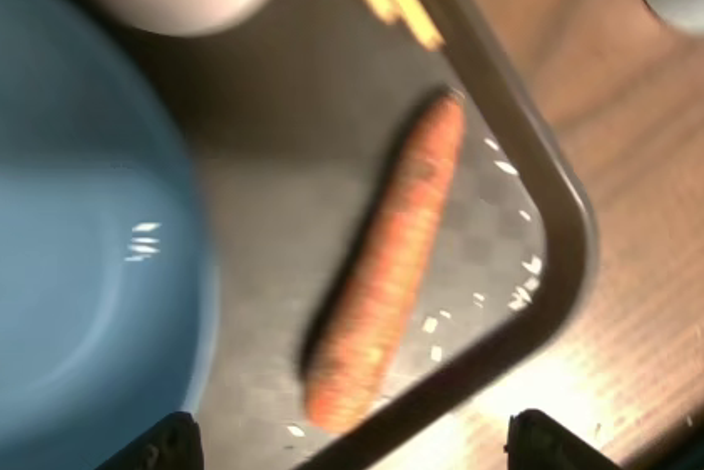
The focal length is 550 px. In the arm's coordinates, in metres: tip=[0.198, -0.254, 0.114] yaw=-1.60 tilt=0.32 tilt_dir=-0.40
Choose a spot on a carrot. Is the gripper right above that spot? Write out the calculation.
Carrot: at (370, 315)
Where the gripper would land: (311, 285)
Offset right in the picture ≈ 0.020 m
Offset up in the picture ≈ -0.006 m
Picture right, in the arm's axes = (cos(yaw), sin(yaw)) = (cos(-1.60), sin(-1.60)) = (-0.029, -1.000)
Picture up, in the arm's axes = (-sin(yaw), cos(yaw)) = (1.000, -0.029)
Move = offset right × picture right + offset up × picture up = 0.020 × (-0.029, -1.000) + (-0.006) × (1.000, -0.029) = (-0.007, -0.020) m
Target = tip + move = (0.198, -0.254) + (-0.007, -0.020) = (0.191, -0.274) m
Length of the move = √((-0.007)² + (-0.020)²) = 0.021 m
Lined up (within 0.02 m)? 0.021 ≥ 0.02, so no
